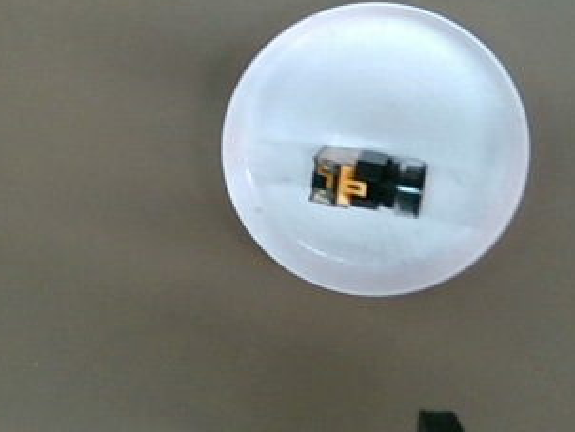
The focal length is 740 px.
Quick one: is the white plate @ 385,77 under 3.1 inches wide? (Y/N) N
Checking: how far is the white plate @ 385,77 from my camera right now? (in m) Maybe 0.445 meters.
